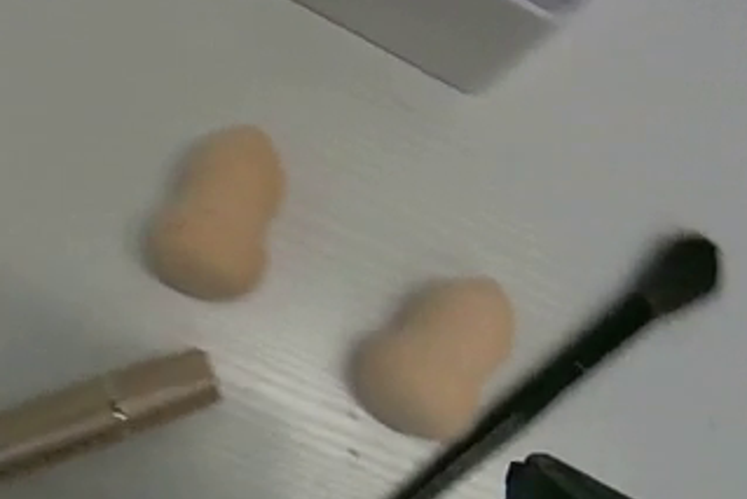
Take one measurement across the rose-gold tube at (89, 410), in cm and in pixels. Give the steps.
True span: about 2.1 cm
Edge pixels: (79, 383), (102, 444)
Span in the image = sqrt((102 - 79)^2 + (444 - 383)^2) = 65 px
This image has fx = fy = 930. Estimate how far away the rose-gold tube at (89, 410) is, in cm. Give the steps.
Distance from the camera = focal length * true span / span in the image = 930 * 2.1 / 65 = 30.0 cm
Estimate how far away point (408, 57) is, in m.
0.32
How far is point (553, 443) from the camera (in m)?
0.32
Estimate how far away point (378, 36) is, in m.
0.31
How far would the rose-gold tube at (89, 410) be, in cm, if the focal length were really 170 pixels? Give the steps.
Distance from the camera = focal length * true span / span in the image = 170 * 2.1 / 65 = 5.5 cm
